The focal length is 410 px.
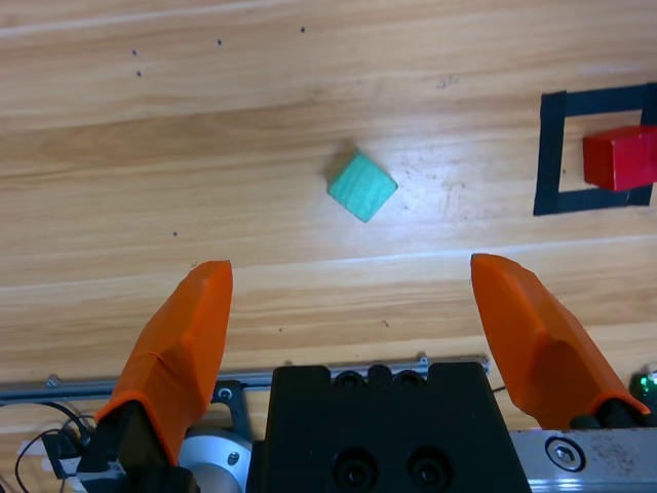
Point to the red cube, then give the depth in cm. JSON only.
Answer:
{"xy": [621, 157], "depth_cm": 30.2}

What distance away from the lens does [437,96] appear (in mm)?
328

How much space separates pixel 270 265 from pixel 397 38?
8.68 inches

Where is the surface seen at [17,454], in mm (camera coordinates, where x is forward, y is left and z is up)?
(462, 357, -237)

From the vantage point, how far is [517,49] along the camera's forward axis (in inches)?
12.42

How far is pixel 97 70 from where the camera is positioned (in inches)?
12.88

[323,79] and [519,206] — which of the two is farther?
[519,206]

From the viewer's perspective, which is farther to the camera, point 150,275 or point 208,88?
point 150,275

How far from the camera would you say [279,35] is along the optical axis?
0.316 m

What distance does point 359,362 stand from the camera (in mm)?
412

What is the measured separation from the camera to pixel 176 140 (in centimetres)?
34.4

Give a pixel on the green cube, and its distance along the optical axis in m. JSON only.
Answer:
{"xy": [360, 186], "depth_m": 0.314}

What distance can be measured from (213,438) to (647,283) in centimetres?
44.8

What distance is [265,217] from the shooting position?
0.364 meters

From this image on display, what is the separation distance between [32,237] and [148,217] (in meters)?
0.115

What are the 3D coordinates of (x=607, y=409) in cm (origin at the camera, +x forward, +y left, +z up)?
(7.9, -5.5, -3.2)

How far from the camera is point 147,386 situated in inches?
3.51

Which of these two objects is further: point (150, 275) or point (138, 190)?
point (150, 275)

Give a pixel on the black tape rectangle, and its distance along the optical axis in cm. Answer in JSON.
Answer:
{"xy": [549, 153], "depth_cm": 34.1}

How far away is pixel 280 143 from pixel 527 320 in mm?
280
